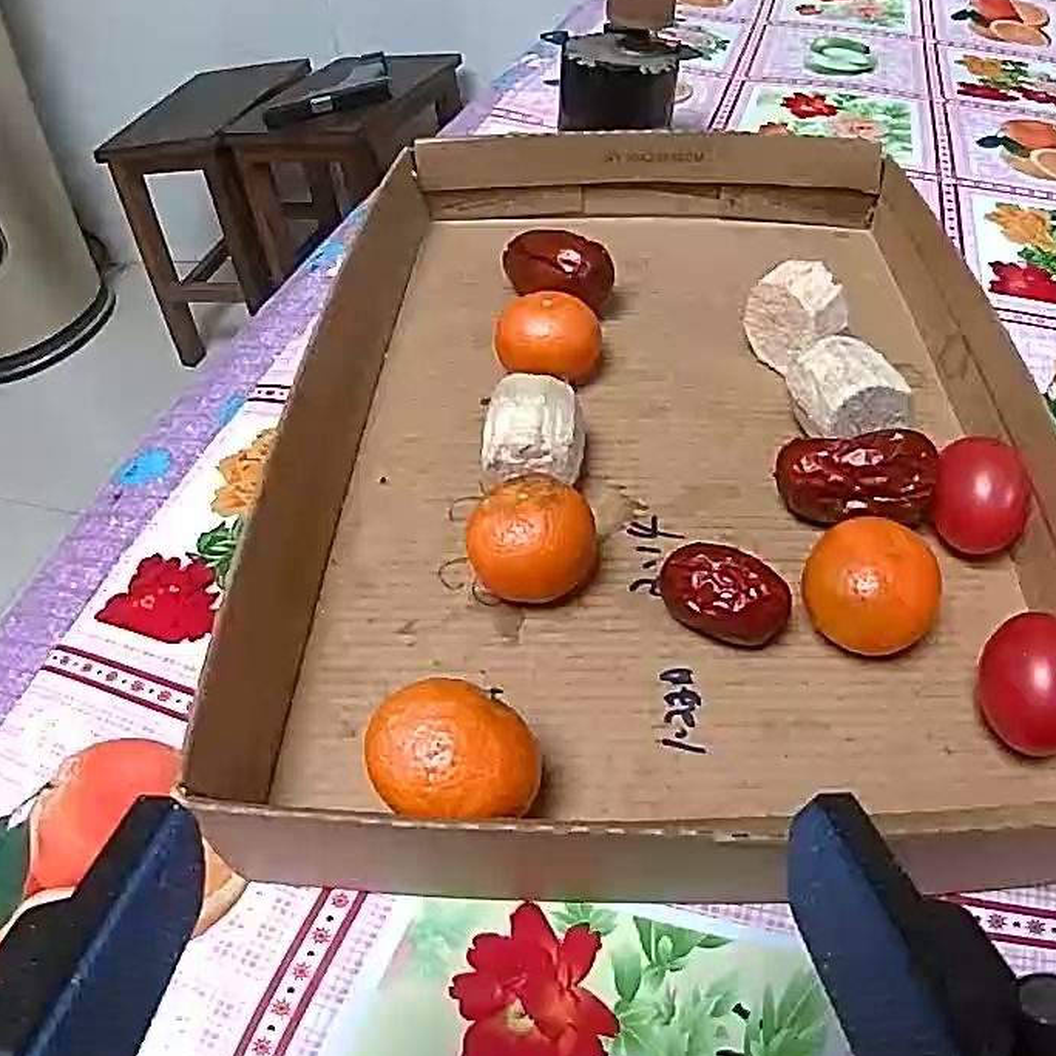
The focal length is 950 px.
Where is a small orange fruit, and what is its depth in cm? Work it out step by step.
Pixel: (450, 754)
Endpoints: (363, 748), (538, 748)
Size in pixels = 538 − 363 = 175 px
Physical size ≈ 3.5 cm
Depth = focal length × physical size ÷ size in pixels = 950 × 3.5 ÷ 175 = 19.0 cm
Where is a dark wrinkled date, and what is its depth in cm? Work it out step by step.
Pixel: (715, 593)
Endpoints: (661, 569), (788, 617)
Size in pixels = √((788 − 661)² + (617 − 569)²) = 136 px
Physical size ≈ 3.3 cm
Depth = focal length × physical size ÷ size in pixels = 950 × 3.3 ÷ 136 = 23.1 cm
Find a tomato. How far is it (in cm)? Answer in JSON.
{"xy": [1033, 669], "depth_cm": 18.6}
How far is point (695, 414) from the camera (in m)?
0.289
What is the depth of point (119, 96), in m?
1.778
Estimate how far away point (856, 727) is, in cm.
20.9
